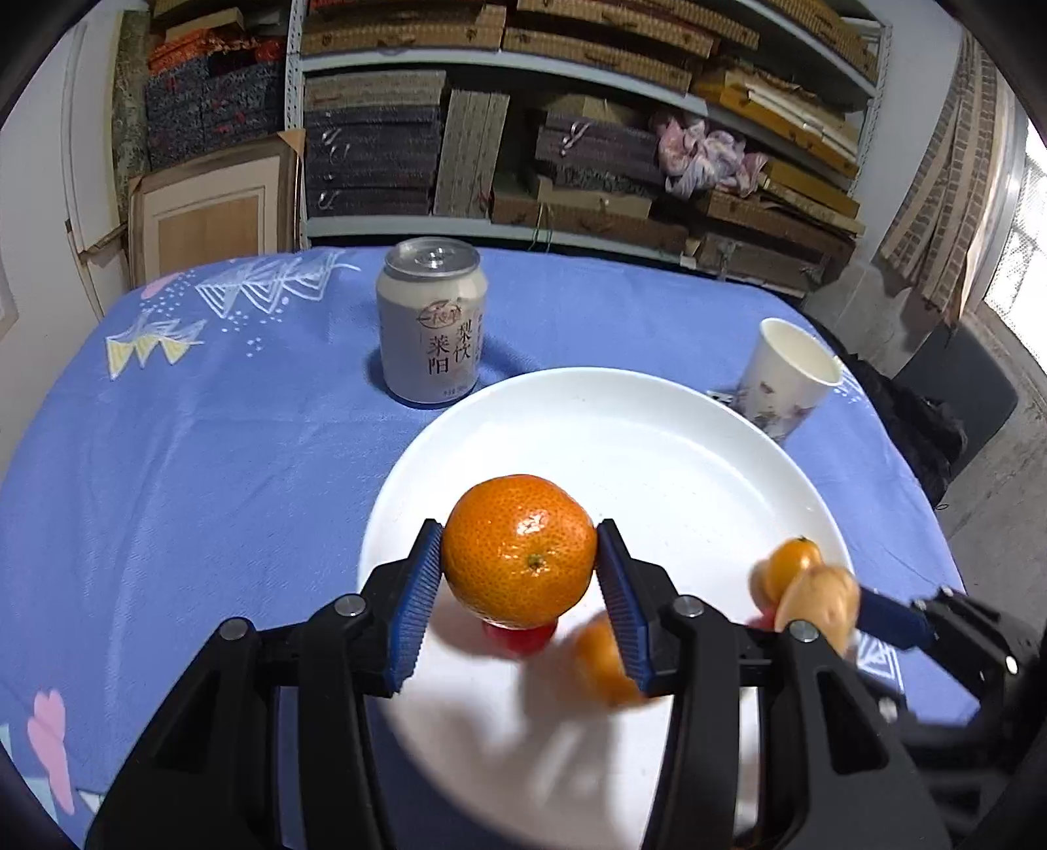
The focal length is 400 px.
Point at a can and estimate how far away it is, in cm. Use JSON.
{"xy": [430, 290], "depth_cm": 19.6}
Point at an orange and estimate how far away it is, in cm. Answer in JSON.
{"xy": [517, 538], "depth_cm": 10.0}
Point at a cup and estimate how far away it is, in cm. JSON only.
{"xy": [790, 373], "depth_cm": 20.9}
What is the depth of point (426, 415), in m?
0.244
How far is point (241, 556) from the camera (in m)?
0.160
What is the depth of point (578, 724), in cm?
13.0
